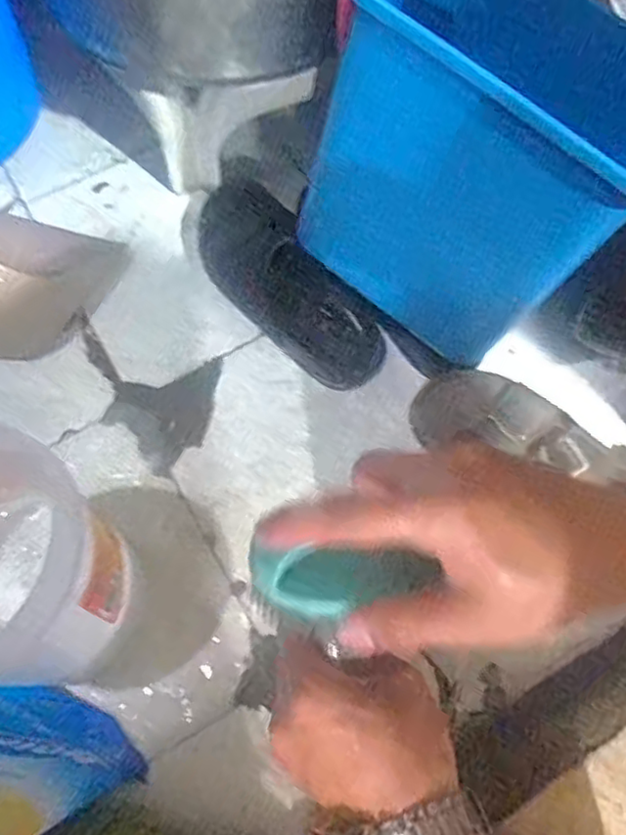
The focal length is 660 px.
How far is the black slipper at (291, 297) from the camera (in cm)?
69.8
